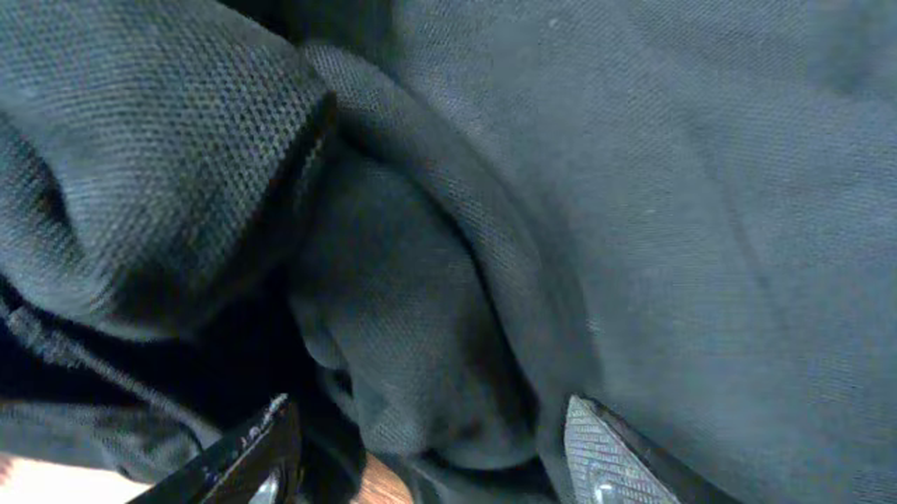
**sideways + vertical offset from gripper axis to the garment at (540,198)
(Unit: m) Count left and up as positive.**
[-0.024, 0.036]

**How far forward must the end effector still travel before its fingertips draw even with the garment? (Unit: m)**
0.037

